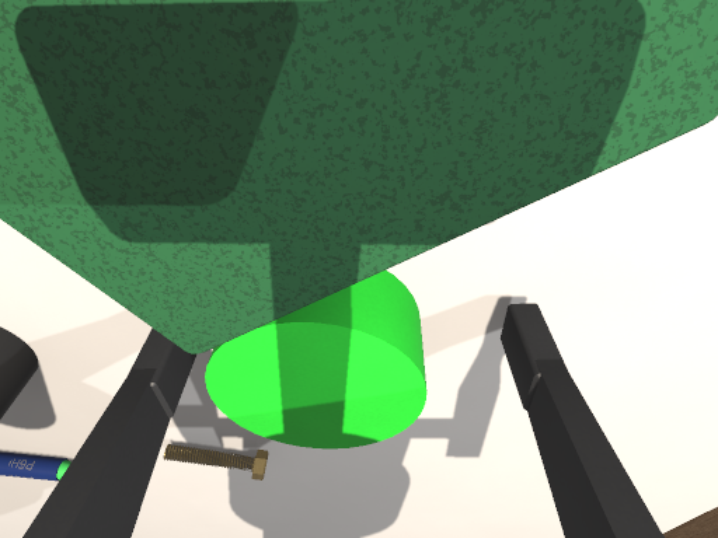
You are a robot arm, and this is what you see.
Tell me if the sponge located at (x=317, y=133) is nearer to the camera than 8.6 centimeters. (yes/no)
Answer:
Yes.
What's the 3D distance pixel (x=209, y=414) to the sponge located at (x=317, y=133)?
Answer:
12.8 centimeters.
In this picture, how far from the camera is the cylinder located at (x=327, y=370)?
Answer:
9.6 centimeters.
